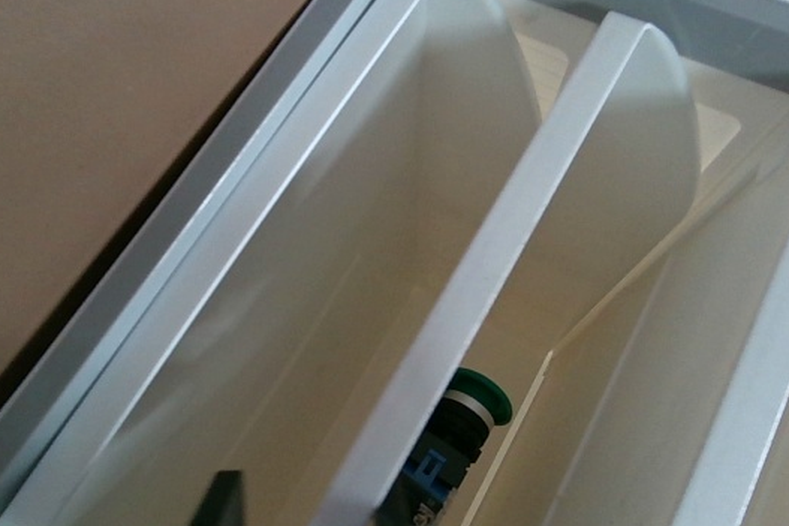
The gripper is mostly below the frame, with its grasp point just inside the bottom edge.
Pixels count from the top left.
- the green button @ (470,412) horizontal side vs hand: right
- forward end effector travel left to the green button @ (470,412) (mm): 93
